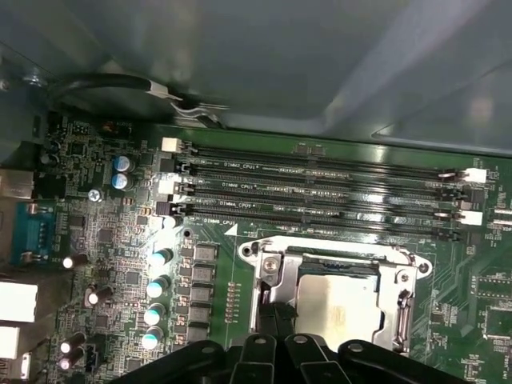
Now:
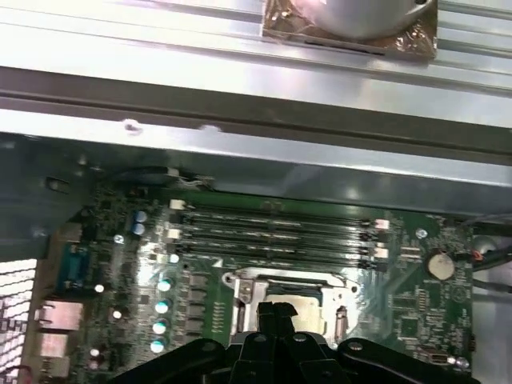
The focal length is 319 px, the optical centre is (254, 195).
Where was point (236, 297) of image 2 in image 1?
[257, 276]
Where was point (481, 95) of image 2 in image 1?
out of view
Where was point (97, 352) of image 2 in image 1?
[68, 347]
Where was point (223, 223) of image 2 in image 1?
[239, 174]
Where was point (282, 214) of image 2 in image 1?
[324, 162]
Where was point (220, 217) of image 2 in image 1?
[235, 165]
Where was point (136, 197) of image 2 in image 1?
[116, 136]
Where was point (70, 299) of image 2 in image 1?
[22, 280]
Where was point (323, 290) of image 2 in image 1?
[381, 268]
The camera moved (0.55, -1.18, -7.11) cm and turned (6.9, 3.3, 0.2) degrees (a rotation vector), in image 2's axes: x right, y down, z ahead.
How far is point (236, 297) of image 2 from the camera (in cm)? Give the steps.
In image 1: (257, 276)
Lens distortion: small
Corrected for the turn = (257, 276) rotated by (-6.9, -3.3, -0.2) degrees = (239, 319)
Disparity in y = 319 - 297 = 22 px
Pixels from centre = 319 - 195 = 124 px
Depth = (focal length * move down - pixels from centre * move ahead) / disparity = (319 * (-1.18) - 124 * (-7.11)) / 22 = (-376.42 - (-881.64)) / 22 = 505.22 / 22 = 23.0 cm
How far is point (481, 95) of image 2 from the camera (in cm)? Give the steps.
In image 1: out of view, so can't triangulate
Depth ~ 29.1 cm
